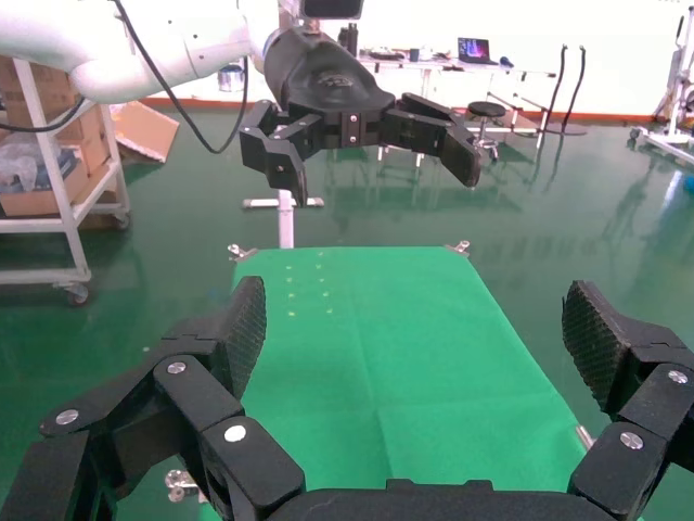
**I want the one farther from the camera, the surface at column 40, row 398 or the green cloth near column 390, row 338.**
the surface at column 40, row 398

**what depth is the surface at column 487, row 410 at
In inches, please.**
approx. 29.2 inches

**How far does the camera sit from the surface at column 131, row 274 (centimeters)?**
approx. 204.2 centimeters

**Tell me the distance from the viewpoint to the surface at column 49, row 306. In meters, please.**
approx. 1.853 meters

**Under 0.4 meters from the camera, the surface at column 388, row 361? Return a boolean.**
false

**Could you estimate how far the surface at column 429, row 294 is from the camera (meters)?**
approx. 1.016 meters

